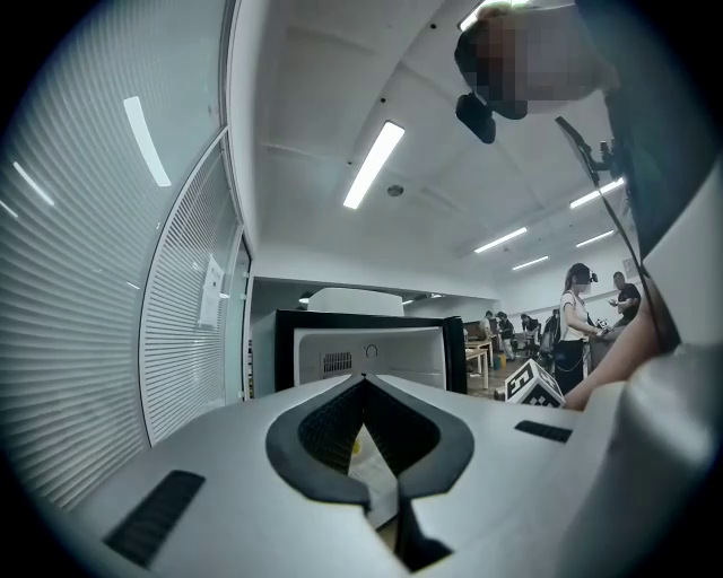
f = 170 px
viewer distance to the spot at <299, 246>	9.3 ft
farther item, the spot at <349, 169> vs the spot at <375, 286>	The spot at <375, 286>
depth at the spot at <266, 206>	8.1 ft
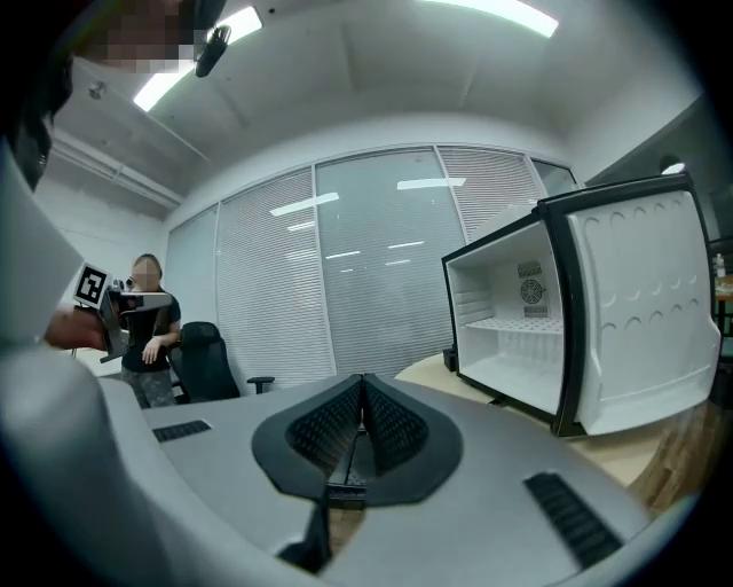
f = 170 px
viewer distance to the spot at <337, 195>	4.2 ft
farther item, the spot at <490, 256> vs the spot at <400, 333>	The spot at <400, 333>
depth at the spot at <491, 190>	3.8 ft
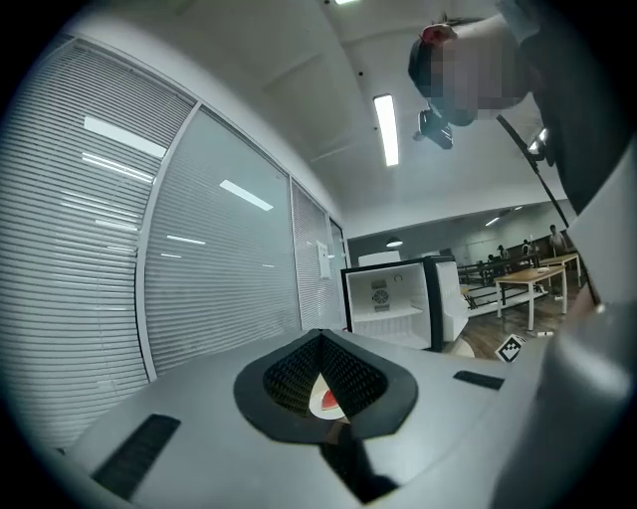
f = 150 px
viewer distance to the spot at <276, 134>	4.6 ft
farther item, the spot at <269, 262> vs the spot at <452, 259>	The spot at <269, 262>
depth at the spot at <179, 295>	1.7 ft
